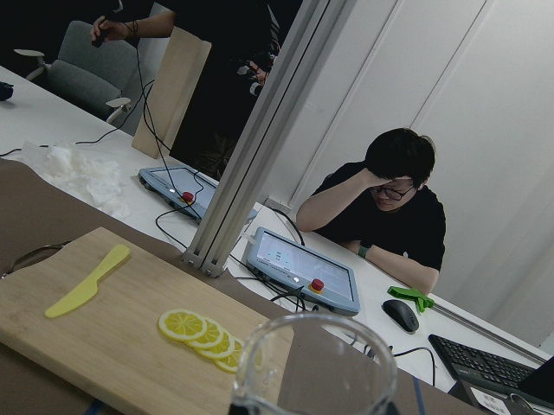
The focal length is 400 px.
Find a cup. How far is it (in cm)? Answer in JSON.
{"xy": [310, 363], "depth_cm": 21.8}
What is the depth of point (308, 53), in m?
0.529
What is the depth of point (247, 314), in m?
0.583
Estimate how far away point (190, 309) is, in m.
0.537
